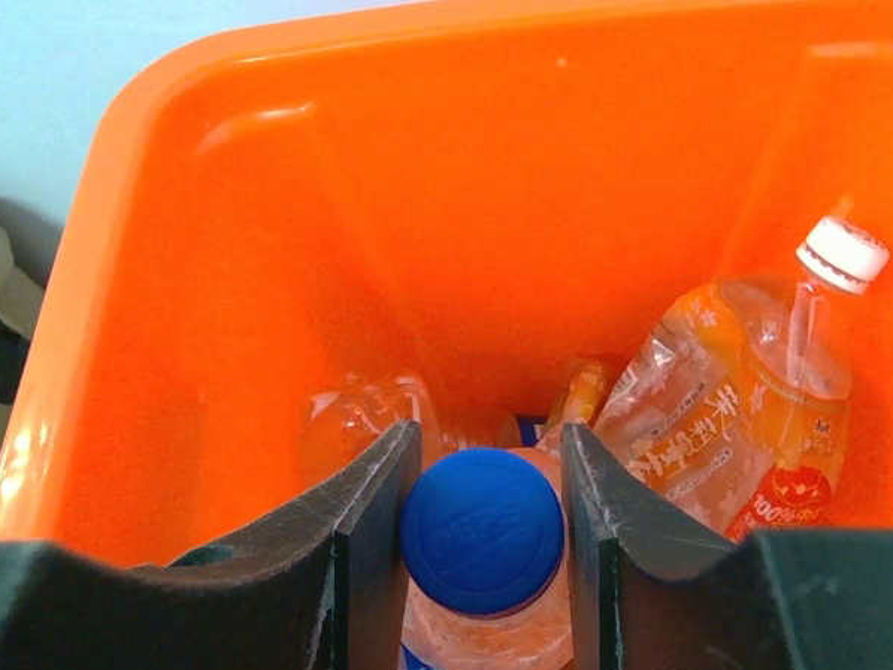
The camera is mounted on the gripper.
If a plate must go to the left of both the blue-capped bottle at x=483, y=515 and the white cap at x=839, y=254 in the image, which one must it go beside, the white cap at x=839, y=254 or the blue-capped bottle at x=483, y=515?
the blue-capped bottle
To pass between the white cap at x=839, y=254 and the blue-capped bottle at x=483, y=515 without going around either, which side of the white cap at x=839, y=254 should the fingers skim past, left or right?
left
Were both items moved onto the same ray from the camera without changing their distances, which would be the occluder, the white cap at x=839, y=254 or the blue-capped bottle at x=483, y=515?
the blue-capped bottle
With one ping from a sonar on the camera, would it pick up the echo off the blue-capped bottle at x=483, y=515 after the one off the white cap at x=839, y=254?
no
